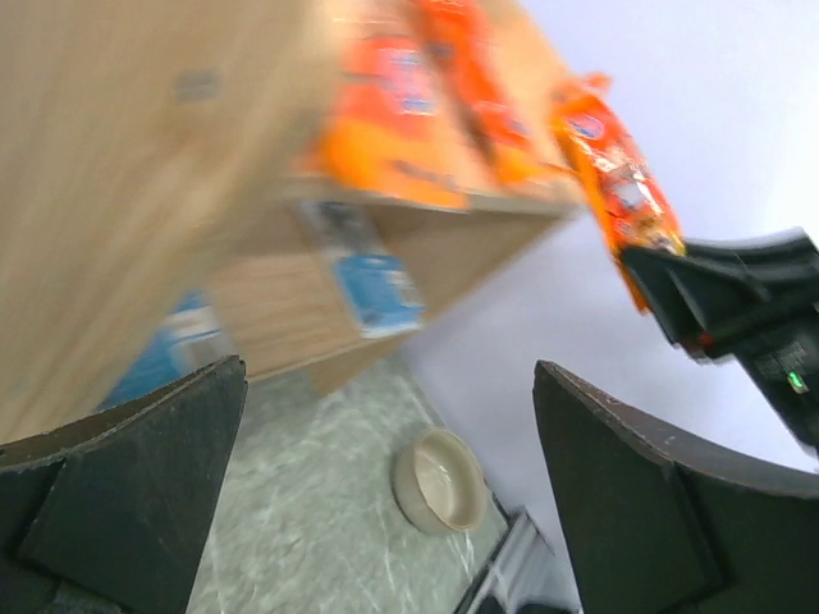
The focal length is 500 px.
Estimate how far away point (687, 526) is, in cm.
6.7
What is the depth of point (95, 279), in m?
0.206
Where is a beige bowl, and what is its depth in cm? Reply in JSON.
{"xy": [439, 486], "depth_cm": 74.8}
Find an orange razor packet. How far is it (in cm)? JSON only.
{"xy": [630, 205], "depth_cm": 35.1}
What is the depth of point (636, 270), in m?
0.359
